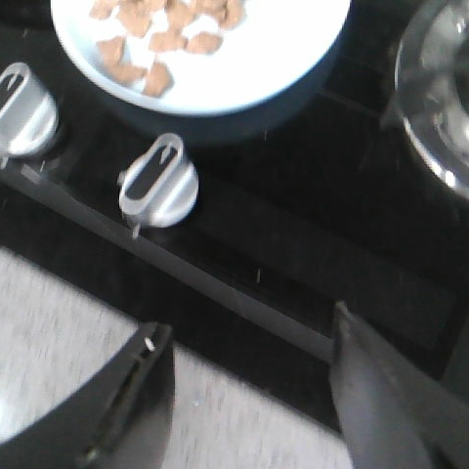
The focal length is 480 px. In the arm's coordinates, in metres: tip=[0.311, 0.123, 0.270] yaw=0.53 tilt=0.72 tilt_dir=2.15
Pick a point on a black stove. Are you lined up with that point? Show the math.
Black stove: pixel (320, 210)
Spot straight below the gripper: (263, 380)
Error right in the image ≈ 0.036 m
Error up in the image ≈ 0.093 m
Image right, in the arm's axes = (cos(yaw), sin(yaw)) = (cos(0.53), sin(0.53)) = (0.863, 0.506)
Image up, in the arm's axes = (-sin(yaw), cos(yaw)) = (-0.506, 0.863)
Move = error right · image right + error up · image up = 0.036 · (0.863, 0.506) + 0.093 · (-0.506, 0.863) = (-0.016, 0.098) m
Target = tip + move = (0.311, 0.123) + (-0.016, 0.098) = (0.295, 0.221) m
Length of the move = √((-0.016)² + 0.098²) = 0.099 m
Lined up (within 0.02 m)? 0.099 ≥ 0.02, so no
